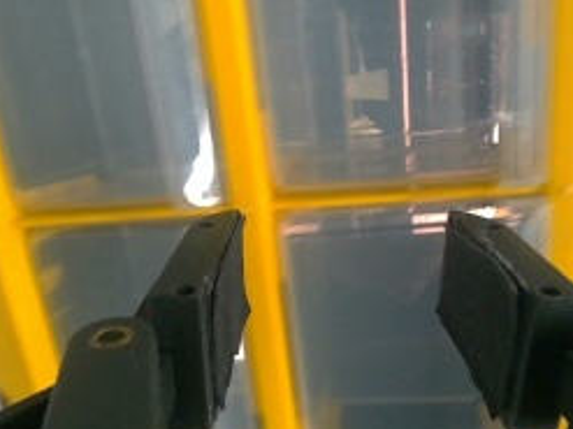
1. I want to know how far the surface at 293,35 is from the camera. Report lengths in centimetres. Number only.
15
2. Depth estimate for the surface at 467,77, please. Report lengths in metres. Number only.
0.15
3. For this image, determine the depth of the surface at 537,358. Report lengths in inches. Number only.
3
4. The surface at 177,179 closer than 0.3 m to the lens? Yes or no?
yes
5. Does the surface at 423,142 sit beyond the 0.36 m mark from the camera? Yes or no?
no
